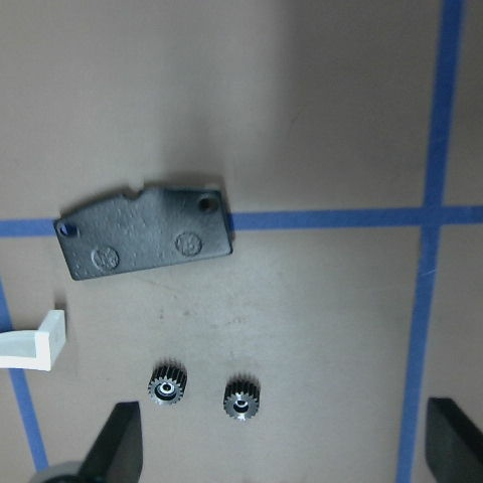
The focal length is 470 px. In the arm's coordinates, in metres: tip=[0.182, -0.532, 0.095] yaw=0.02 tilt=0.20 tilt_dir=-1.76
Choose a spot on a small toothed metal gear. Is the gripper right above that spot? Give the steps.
Small toothed metal gear: at (243, 392)
Where the gripper would land: (275, 288)
Gap right in the picture: about -0.019 m
Gap up in the picture: about -0.065 m
Picture right, in the arm's axes = (cos(yaw), sin(yaw)) = (cos(0.02), sin(0.02)) = (1.000, 0.020)
Picture up, in the arm's axes = (-sin(yaw), cos(yaw)) = (-0.020, 1.000)
Move = gap right * picture right + gap up * picture up = -0.019 * (1.000, 0.020) + (-0.065) * (-0.020, 1.000) = (-0.018, -0.065) m
Goal = tip + move = (0.182, -0.532) + (-0.018, -0.065) = (0.164, -0.597) m
Length of the move = sqrt((-0.018)^2 + (-0.065)^2) = 0.067 m
Lined up (within 0.02 m)? 0.067 >= 0.02, so no
